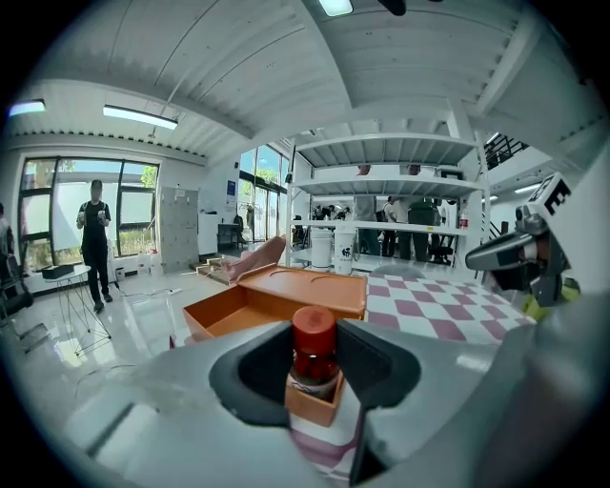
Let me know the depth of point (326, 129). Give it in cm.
485.0
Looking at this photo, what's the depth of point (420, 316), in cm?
26.5
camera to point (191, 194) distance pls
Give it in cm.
256.6
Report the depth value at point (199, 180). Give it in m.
2.910
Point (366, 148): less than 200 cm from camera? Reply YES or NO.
YES
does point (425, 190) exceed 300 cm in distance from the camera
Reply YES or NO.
NO
